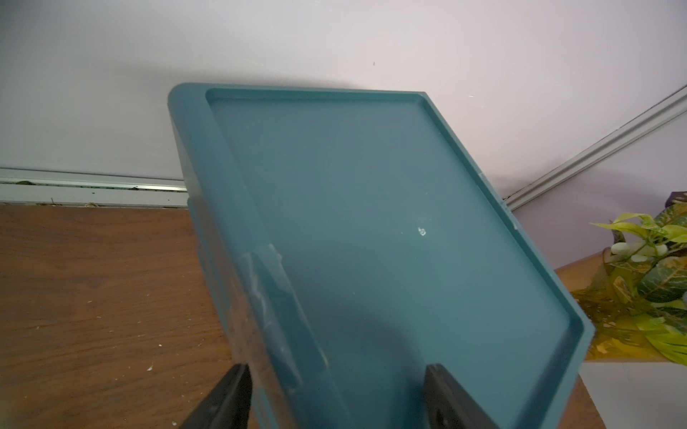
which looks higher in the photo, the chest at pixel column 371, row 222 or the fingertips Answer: the chest at pixel column 371, row 222
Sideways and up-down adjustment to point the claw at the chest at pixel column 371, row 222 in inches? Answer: right: 0.6 in, up: 1.2 in
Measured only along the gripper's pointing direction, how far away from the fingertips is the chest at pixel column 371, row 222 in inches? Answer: about 2.0 in
